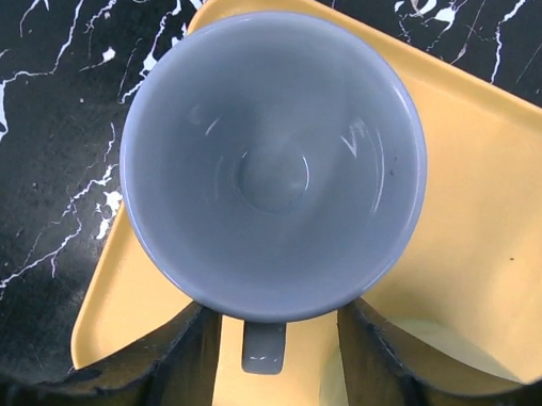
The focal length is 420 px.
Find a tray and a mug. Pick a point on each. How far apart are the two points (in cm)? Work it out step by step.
Tray: at (475, 287), depth ≈ 22.1 cm
Mug: at (273, 151), depth ≈ 14.6 cm
Offset in the image plane ≈ 11.9 cm
Depth offset = 22.1 − 14.6 = 7.5 cm
Total distance = √(offset in the image plane² + depth offset²) = √(11.9² + 7.5²) = 14.1 cm
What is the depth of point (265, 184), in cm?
14.8
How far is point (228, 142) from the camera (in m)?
0.140
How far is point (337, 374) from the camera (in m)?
0.206
